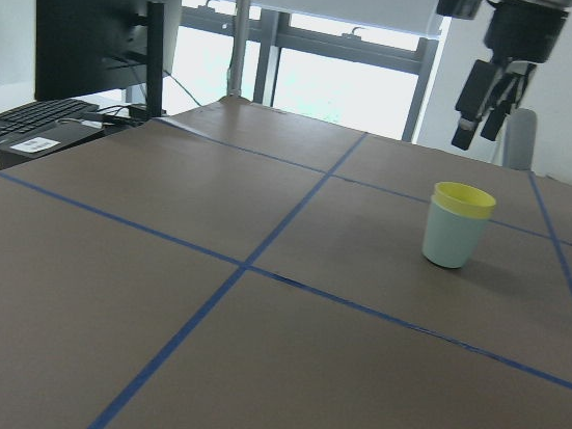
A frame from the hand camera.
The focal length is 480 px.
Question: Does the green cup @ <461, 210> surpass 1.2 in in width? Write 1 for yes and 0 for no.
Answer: 1

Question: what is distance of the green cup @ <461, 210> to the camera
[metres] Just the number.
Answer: 0.617

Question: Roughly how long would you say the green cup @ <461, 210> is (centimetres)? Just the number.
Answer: 11.7

